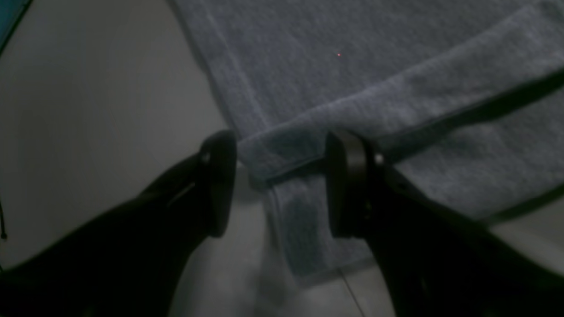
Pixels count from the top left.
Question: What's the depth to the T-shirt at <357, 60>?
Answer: 13.8 centimeters

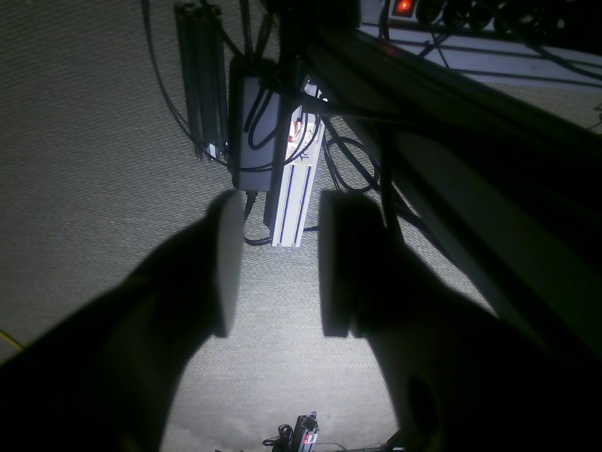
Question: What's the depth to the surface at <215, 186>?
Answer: 71.6 centimeters

